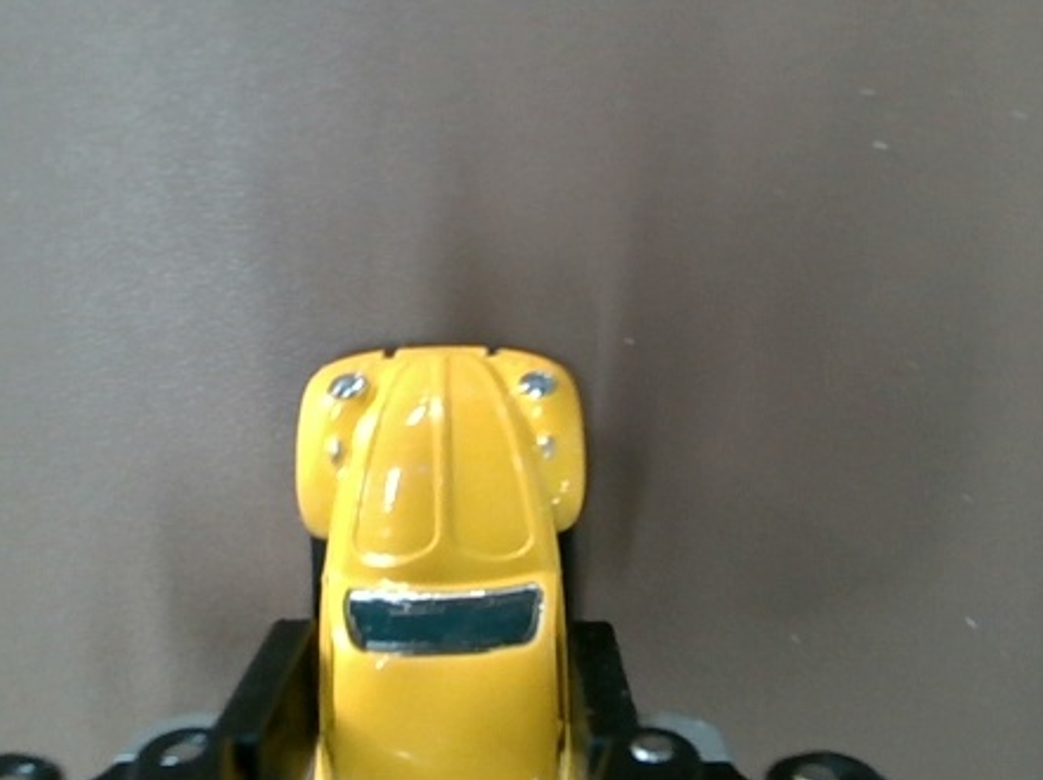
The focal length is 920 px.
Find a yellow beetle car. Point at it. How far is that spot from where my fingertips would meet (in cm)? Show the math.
Where the fingertips would meet: at (439, 668), depth ~ 16.4 cm
Yellow beetle car: at (438, 455), depth ~ 13.7 cm
Ahead = object depth - fingertip depth = 13.7 - 16.4 = -2.7 cm
Right of the fingertips ~ 0.2 cm
Down from the fingertips ~ -4.3 cm
Total distance = sqrt(ahead**2 + right**2 + down**2) = sqrt((-2.7)**2 + 0.2**2 + (-4.3)**2) = 5.1 cm
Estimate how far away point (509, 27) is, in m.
0.16
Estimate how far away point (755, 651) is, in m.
0.17
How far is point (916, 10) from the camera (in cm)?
16.3
